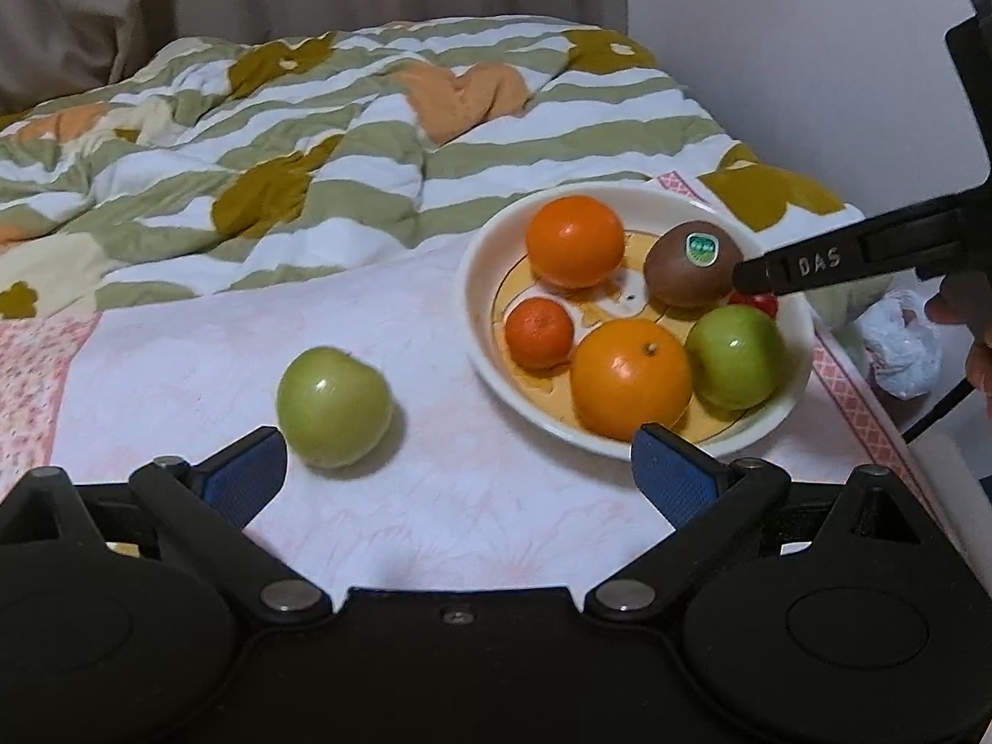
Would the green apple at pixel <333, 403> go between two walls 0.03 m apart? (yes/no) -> No
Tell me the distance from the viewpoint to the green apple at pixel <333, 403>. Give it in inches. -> Around 10 in
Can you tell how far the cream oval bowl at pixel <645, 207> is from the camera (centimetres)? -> Around 36 cm
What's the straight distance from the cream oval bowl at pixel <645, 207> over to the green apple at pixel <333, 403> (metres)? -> Around 0.24 m
